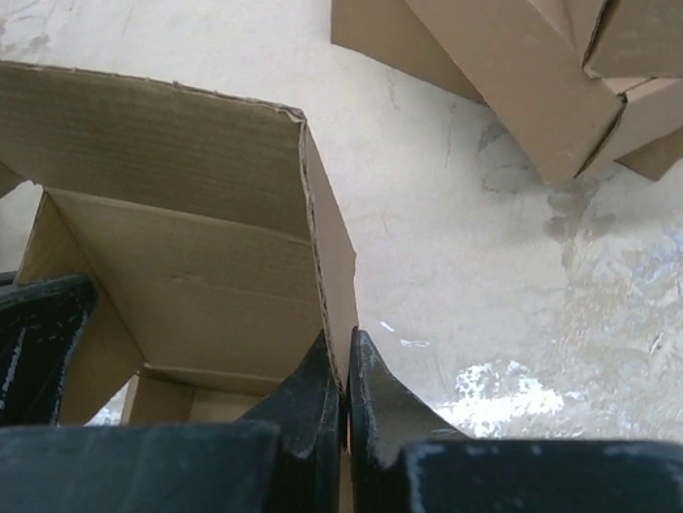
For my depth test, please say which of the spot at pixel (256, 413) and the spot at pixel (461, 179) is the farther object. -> spot at pixel (461, 179)
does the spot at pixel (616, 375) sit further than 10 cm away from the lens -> yep
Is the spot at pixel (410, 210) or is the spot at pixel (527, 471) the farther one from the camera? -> spot at pixel (410, 210)
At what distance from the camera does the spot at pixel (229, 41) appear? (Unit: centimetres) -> 40.8
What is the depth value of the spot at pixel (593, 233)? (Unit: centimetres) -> 32.7
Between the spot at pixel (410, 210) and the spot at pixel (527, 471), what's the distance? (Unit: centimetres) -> 31.3
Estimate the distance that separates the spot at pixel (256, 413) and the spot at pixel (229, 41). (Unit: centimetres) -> 38.3
